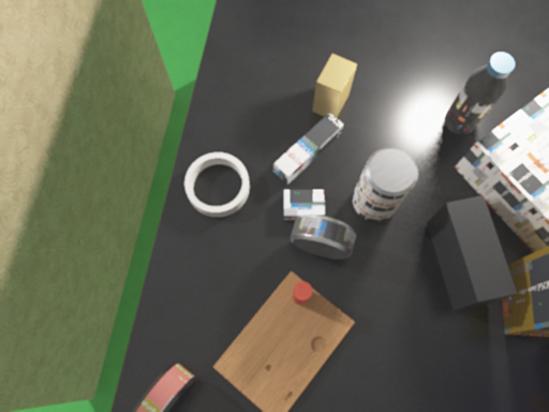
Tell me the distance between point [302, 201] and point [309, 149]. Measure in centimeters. 7.7
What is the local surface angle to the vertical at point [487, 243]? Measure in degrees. 90
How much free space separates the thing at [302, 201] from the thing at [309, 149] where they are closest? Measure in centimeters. 1.6
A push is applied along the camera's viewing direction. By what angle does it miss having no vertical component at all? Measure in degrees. 72
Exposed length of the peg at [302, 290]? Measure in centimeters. 5.2
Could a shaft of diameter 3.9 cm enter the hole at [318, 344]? no
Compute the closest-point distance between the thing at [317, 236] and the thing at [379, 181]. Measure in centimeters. 3.9
